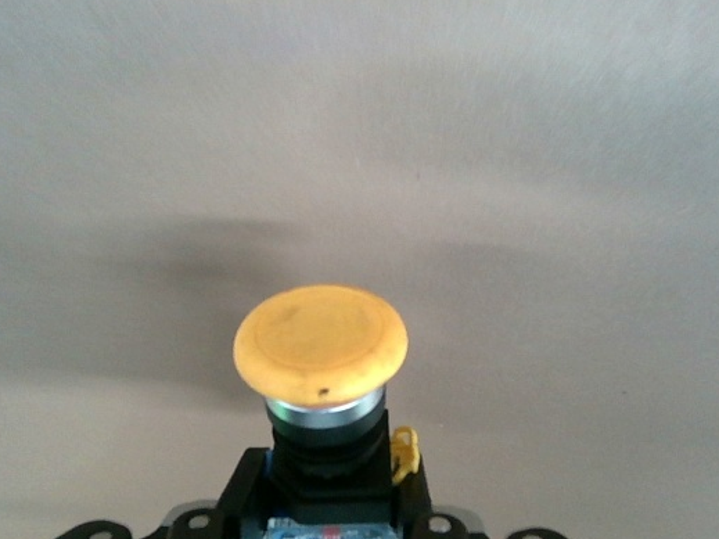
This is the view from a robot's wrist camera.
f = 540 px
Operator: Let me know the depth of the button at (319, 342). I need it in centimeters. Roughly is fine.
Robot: Approx. 12 centimeters.
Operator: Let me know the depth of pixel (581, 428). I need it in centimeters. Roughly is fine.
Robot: Approx. 24 centimeters.
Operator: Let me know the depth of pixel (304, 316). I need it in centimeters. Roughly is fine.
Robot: Approx. 12 centimeters.
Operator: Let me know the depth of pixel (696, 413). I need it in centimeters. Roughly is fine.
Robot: Approx. 24 centimeters.
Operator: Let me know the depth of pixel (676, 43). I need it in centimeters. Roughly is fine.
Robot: Approx. 18 centimeters.
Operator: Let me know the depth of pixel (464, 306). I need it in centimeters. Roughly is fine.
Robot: Approx. 21 centimeters.
